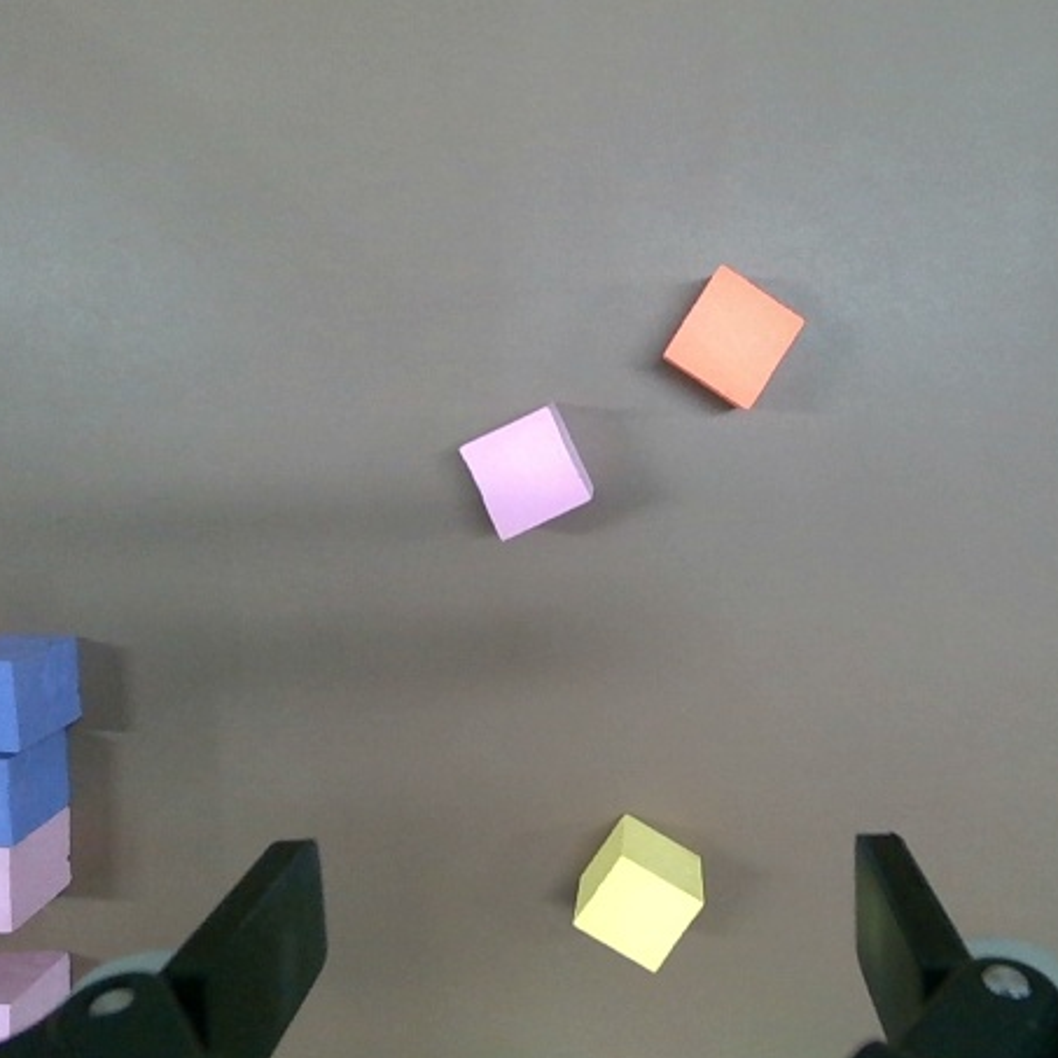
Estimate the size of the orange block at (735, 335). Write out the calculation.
Actual size ≈ 6.1 cm
Edges: (705, 383), (763, 293)
Size in the image = sqrt((763 - 705)^2 + (383 - 293)^2) = 107 px
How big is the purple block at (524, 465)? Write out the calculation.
Actual size ≈ 6.0 cm
Edges: (506, 427), (550, 520)
Size in the image = sqrt((550 - 506)^2 + (520 - 427)^2) = 103 px
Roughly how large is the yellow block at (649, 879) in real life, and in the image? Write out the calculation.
Actual size ≈ 7.8 cm
Edges: (609, 944), (673, 841)
Size in the image = sqrt((673 - 609)^2 + (944 - 841)^2) = 121 px
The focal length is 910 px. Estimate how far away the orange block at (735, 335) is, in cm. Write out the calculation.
Depth = focal length * actual size / size in the image = 910 * 6.1 / 107 = 51.9 cm
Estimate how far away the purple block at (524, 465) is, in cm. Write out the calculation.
Depth = focal length * actual size / size in the image = 910 * 6.0 / 103 = 53.0 cm
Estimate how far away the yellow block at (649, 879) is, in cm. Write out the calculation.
Depth = focal length * actual size / size in the image = 910 * 7.8 / 121 = 58.7 cm
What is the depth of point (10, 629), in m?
0.613
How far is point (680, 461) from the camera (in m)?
0.591
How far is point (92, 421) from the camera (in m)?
0.590
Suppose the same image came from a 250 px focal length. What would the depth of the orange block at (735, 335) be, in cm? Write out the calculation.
Depth = focal length * actual size / size in the image = 250 * 6.1 / 107 = 14.3 cm
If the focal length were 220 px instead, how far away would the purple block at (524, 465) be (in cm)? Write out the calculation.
Depth = focal length * actual size / size in the image = 220 * 6.0 / 103 = 12.8 cm
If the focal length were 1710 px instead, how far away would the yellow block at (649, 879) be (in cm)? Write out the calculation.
Depth = focal length * actual size / size in the image = 1710 * 7.8 / 121 = 110.2 cm
